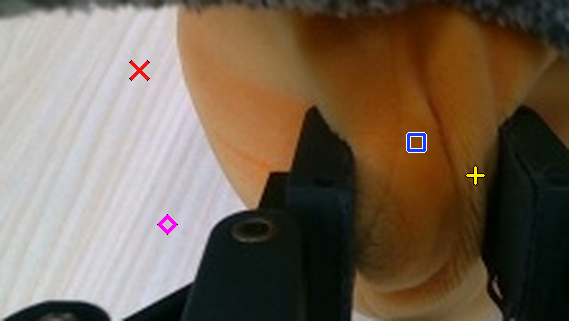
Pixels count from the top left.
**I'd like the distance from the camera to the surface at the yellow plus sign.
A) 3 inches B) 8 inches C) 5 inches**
A)

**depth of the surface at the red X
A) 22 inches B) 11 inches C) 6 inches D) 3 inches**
B)

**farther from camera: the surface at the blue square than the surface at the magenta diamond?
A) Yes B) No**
B)

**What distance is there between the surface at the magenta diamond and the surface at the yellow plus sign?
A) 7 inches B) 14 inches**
A)

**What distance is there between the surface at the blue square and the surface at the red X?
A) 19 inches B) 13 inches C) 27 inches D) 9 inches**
D)

